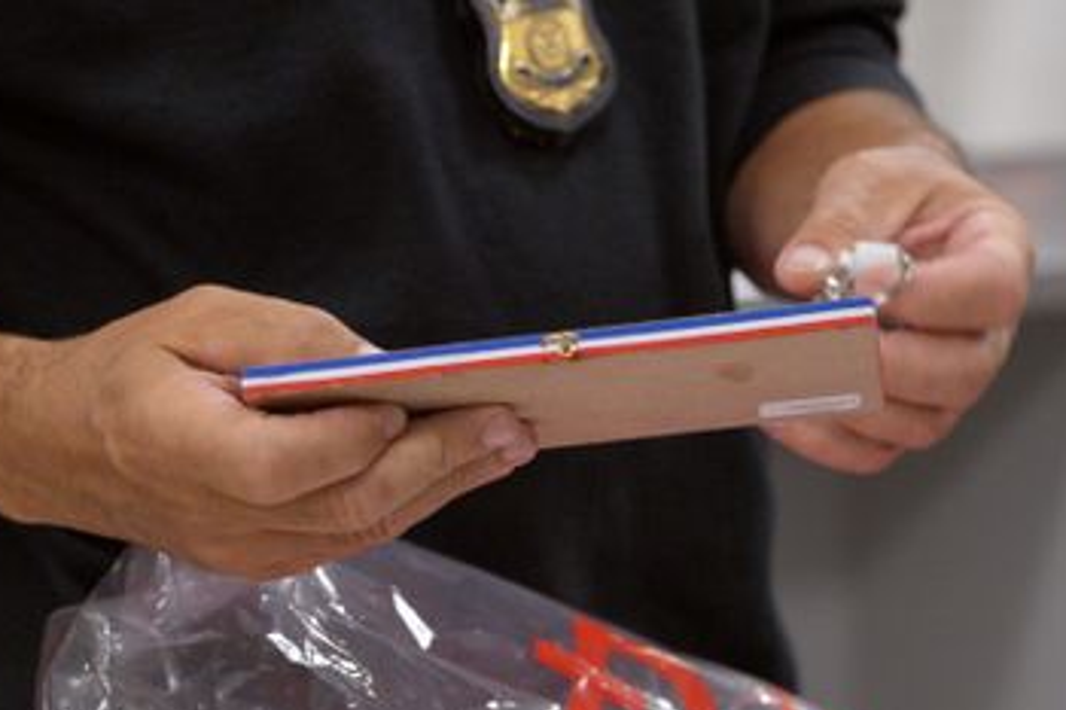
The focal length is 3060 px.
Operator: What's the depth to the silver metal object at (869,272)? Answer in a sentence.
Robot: In camera coordinates, the silver metal object at (869,272) has a depth of 935 mm.
